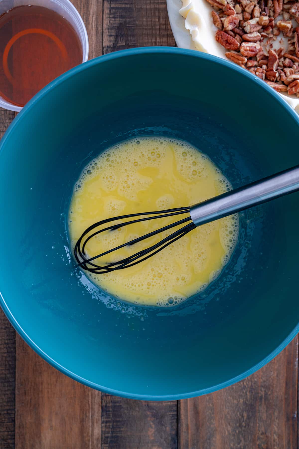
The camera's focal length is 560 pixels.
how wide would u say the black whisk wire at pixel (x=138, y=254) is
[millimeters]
Roughly 39 mm
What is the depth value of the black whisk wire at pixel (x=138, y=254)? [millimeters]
Roughly 439 mm
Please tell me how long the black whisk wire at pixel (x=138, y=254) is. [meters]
Roughly 0.095 m
